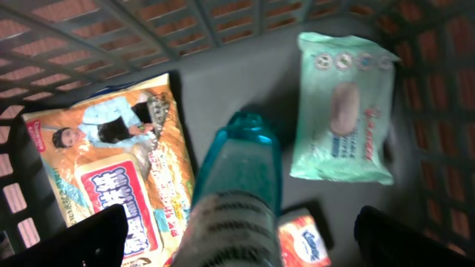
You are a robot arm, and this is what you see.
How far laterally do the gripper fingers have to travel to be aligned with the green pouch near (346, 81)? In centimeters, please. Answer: Right by 8.5 centimeters
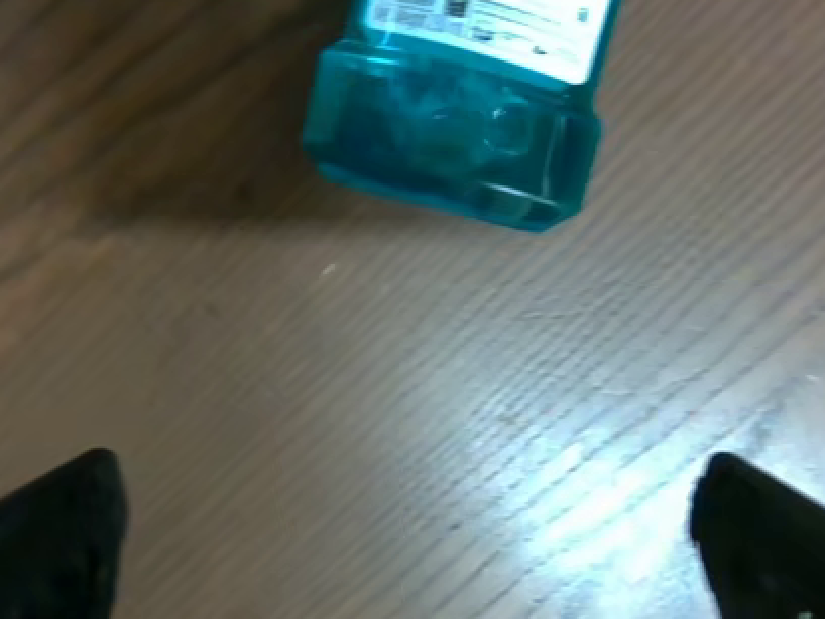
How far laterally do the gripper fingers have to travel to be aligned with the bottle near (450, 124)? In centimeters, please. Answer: Right by 1.2 centimeters
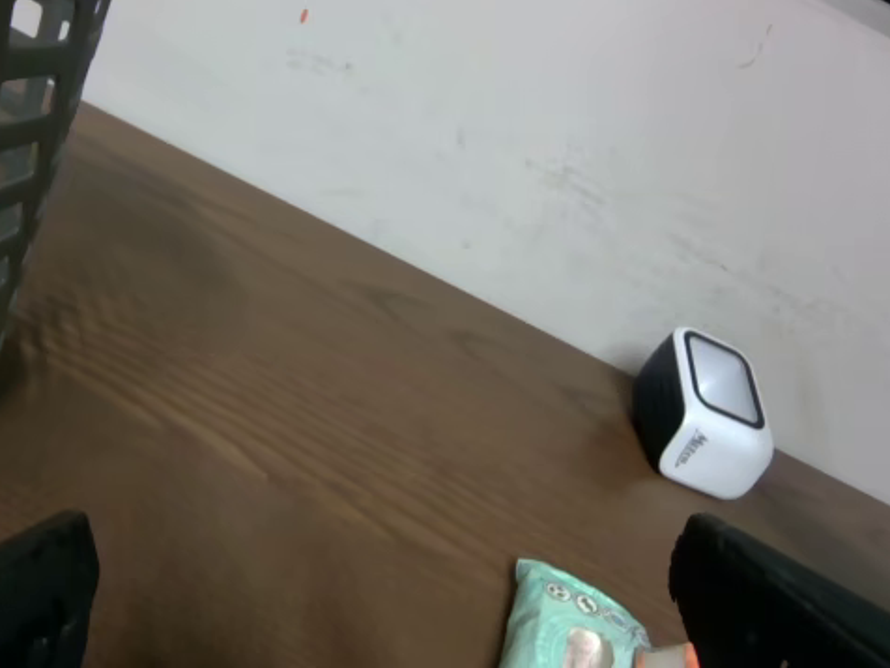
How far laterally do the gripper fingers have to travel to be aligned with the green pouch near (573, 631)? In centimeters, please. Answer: Right by 9.1 centimeters
